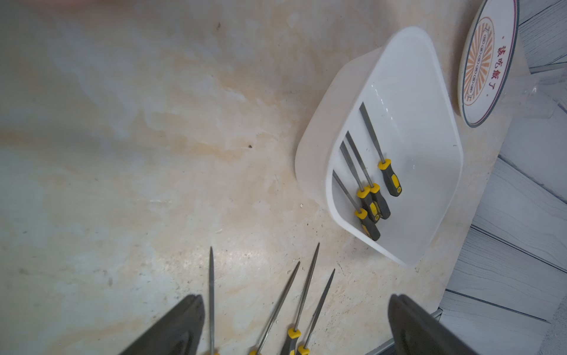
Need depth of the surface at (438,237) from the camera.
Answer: 0.477 meters.
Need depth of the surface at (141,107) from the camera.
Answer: 0.126 meters.
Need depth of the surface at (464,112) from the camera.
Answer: 0.322 meters.
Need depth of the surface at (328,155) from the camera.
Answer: 0.138 meters.
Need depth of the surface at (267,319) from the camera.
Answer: 0.237 meters.
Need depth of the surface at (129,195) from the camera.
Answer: 0.134 meters.
